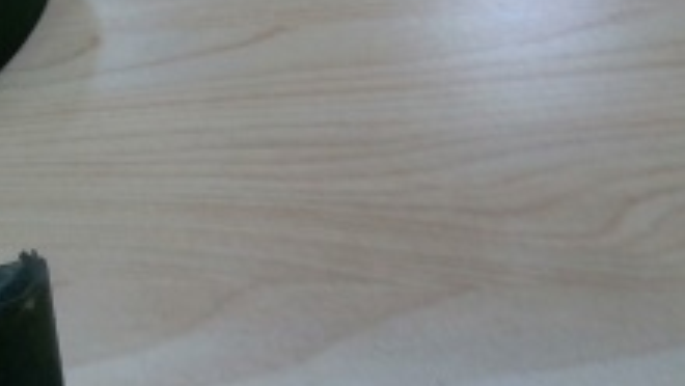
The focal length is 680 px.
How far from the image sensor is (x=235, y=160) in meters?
0.20

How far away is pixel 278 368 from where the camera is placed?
0.16 m

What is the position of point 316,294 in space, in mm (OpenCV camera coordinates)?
(-7, 26, 169)

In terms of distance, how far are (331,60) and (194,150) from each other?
0.05m

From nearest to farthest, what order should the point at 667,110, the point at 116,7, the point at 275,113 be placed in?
the point at 667,110, the point at 275,113, the point at 116,7

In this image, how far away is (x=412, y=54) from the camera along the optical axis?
0.21m

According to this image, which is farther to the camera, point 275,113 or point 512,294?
point 275,113

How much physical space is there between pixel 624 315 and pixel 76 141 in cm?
16.5

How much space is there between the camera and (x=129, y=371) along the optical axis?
0.535ft

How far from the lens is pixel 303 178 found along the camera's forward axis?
191 mm

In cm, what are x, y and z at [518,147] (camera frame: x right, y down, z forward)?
(4.8, -1.2, 18.7)

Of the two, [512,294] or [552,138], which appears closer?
[512,294]

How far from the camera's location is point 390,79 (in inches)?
8.19

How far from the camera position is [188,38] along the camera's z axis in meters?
0.23

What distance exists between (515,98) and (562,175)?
0.098ft

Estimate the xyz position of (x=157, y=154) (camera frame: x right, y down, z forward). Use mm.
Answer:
(-56, -11, 204)

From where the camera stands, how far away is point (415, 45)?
0.707 ft

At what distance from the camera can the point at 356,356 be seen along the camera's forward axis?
0.16 meters

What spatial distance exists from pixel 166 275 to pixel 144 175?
3.6 centimetres

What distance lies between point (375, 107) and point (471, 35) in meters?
0.04

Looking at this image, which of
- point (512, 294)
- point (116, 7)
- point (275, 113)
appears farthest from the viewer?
point (116, 7)

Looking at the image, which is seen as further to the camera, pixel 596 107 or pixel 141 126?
pixel 141 126
